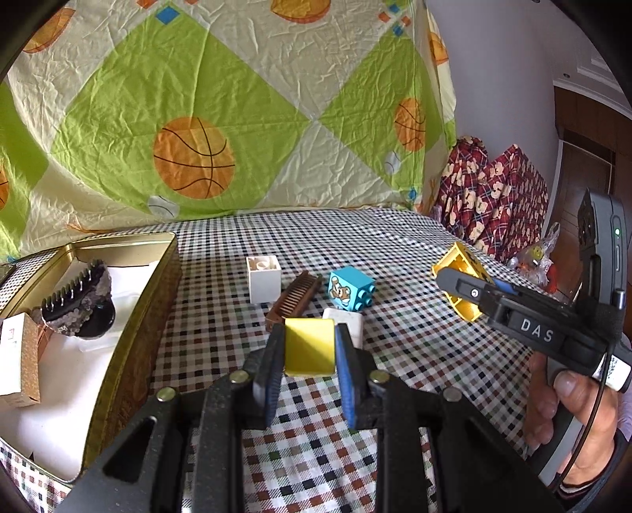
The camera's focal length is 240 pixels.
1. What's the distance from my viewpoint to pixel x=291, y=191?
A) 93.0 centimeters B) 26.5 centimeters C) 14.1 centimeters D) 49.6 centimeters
D) 49.6 centimeters
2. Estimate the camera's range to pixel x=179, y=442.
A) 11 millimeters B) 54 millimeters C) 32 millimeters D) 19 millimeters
B) 54 millimeters
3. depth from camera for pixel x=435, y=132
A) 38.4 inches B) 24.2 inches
B) 24.2 inches
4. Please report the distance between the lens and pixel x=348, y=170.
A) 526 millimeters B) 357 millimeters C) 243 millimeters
A) 526 millimeters
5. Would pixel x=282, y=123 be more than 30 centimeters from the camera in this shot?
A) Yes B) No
A) Yes
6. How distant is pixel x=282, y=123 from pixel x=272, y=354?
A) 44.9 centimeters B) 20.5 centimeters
A) 44.9 centimeters
